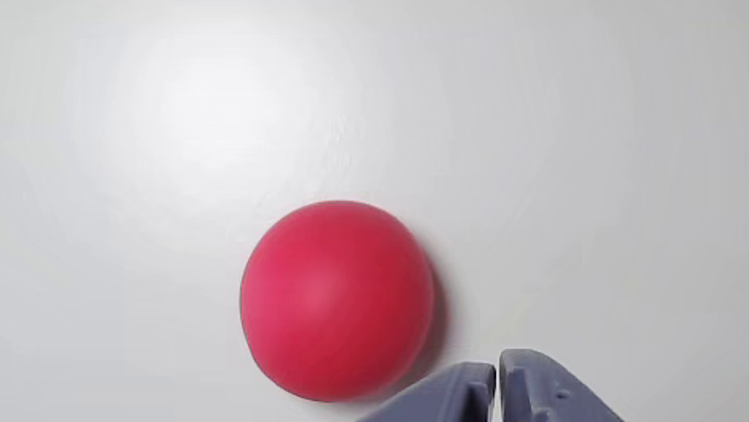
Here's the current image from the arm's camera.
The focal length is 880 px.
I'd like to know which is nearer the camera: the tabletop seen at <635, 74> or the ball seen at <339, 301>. The ball
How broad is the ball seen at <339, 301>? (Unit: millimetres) 56 millimetres
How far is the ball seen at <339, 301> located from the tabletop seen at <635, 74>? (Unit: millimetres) 141 millimetres
